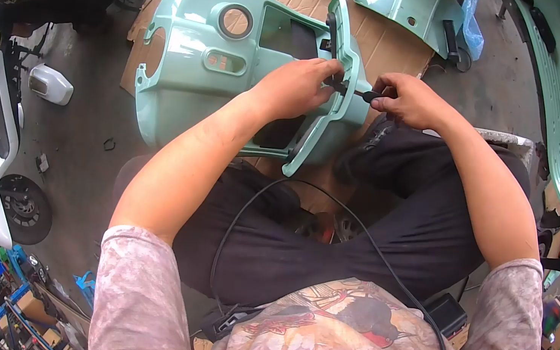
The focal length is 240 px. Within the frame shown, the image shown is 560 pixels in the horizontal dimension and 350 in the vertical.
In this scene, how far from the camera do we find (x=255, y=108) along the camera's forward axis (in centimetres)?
28.6

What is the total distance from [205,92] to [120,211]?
252 mm

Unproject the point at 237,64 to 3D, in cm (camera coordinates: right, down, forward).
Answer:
(-7.9, -20.7, 39.8)

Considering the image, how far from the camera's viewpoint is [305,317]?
24.1 centimetres

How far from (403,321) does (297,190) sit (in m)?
0.524

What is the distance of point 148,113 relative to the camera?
13.71 inches

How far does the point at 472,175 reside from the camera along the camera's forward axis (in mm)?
219

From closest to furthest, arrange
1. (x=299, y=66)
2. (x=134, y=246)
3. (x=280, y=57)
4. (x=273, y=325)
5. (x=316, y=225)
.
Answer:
(x=134, y=246)
(x=273, y=325)
(x=299, y=66)
(x=280, y=57)
(x=316, y=225)

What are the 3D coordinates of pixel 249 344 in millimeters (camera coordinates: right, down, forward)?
(-31, 180, 201)

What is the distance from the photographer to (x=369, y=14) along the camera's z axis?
53.2 centimetres

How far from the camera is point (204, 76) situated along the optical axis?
0.348m

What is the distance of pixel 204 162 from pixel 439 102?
31.5 cm

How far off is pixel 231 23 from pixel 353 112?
1.501 ft

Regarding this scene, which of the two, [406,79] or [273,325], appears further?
[406,79]

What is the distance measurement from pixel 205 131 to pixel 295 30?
41.1cm

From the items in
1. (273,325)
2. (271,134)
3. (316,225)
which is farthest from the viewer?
(316,225)

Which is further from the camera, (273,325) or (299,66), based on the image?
(299,66)

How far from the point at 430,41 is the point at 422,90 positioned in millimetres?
401

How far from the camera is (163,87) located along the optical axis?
1.042ft

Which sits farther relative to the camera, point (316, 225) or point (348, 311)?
point (316, 225)

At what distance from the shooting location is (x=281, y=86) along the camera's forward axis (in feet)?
0.962

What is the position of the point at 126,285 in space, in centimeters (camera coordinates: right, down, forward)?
(-13.7, 9.8, 15.8)

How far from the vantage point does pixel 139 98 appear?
1.135ft
